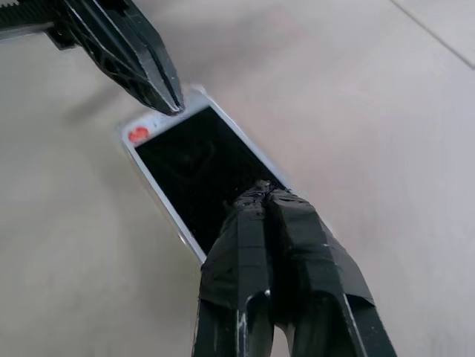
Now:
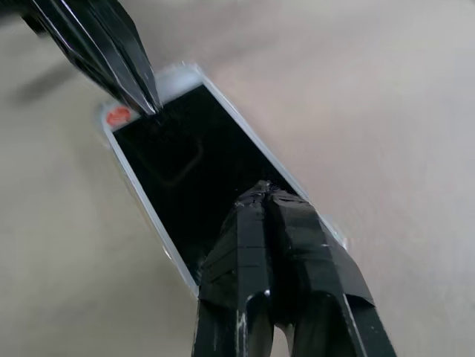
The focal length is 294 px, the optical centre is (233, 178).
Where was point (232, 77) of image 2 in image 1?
[234, 100]
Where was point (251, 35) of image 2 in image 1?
[248, 63]
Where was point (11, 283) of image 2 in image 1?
[53, 278]
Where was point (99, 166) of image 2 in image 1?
[124, 177]
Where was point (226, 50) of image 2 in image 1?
[228, 76]
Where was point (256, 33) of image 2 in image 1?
[253, 62]
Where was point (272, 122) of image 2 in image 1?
[269, 138]
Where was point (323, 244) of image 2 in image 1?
on the gripper
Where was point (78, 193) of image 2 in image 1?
[106, 200]
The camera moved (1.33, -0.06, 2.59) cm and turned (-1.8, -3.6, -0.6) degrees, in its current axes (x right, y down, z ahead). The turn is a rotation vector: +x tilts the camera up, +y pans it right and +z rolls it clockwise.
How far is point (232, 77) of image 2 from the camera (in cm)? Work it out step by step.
Match in image 1: (234, 100)
Lens distortion: small
Corrected for the turn = (234, 100) rotated by (1.8, 3.6, 0.6) degrees = (253, 90)
Disparity in x = 253 - 232 = 21 px
Pixels from centre = 253 - 233 = 20 px
Depth = (focal length × move right - pixels from centre × move ahead) / disparity = (294 × 1.33 - 20 × 2.59) / 21 = (391.02 - 51.8) / 21 = 339.22 / 21 = 16.2 cm
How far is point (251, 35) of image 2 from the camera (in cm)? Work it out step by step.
Match in image 1: (248, 63)
Lens distortion: small
Corrected for the turn = (248, 63) rotated by (1.8, 3.6, 0.6) degrees = (268, 52)
Disparity in x = 268 - 251 = 17 px
Pixels from centre = 268 - 233 = 35 px
Depth = (focal length × move right - pixels from centre × move ahead) / disparity = (294 × 1.33 - 35 × 2.59) / 17 = (391.02 - 90.65) / 17 = 300.37 / 17 = 17.7 cm
